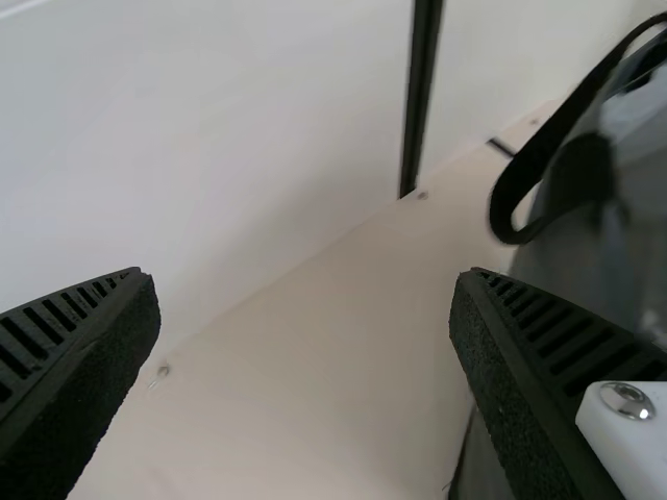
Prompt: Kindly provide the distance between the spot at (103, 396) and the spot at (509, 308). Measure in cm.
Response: I'd say 9.2 cm.

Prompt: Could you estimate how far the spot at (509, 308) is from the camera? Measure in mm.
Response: 94 mm.

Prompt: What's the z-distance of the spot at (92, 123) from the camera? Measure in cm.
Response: About 28.3 cm.

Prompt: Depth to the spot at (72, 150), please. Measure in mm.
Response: Roughly 287 mm.

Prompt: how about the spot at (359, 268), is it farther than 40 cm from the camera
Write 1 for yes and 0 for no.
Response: 1

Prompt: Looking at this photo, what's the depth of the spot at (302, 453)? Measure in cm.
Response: 45.1 cm, roughly.

